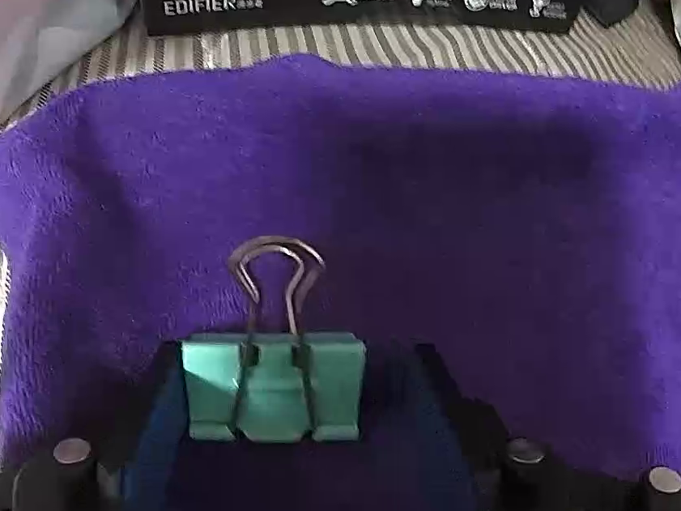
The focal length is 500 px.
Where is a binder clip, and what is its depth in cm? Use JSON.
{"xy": [263, 387], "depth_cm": 11.0}
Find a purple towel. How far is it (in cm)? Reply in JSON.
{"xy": [529, 226], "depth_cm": 15.0}
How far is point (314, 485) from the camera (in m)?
0.110
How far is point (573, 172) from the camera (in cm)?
15.7
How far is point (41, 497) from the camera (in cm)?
6.1
